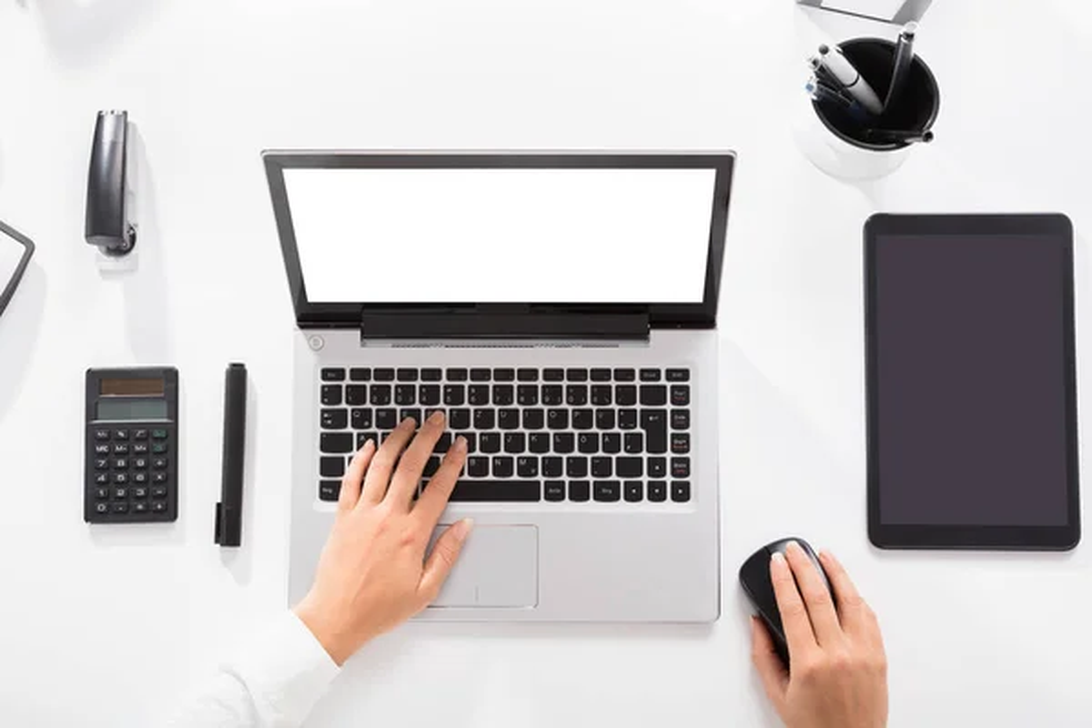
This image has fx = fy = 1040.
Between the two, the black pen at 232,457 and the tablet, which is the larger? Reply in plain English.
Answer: Going by longest dimension, the larger of the black pen at 232,457 and the tablet is the tablet.
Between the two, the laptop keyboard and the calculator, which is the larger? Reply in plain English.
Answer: Going by longest dimension, the larger of the laptop keyboard and the calculator is the laptop keyboard.
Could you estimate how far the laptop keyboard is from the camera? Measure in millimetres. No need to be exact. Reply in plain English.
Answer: The laptop keyboard sits 795 mm from the camera.
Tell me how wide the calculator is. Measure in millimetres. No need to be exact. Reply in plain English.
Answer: To grasp the calculator, the gripper must open about 71 mm.
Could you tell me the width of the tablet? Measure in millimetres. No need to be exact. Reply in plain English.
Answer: The width across the tablet works out to 156 mm.
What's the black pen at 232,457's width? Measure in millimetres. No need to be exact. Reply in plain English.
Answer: Width-wise, the black pen at 232,457 comes in at 15 mm.
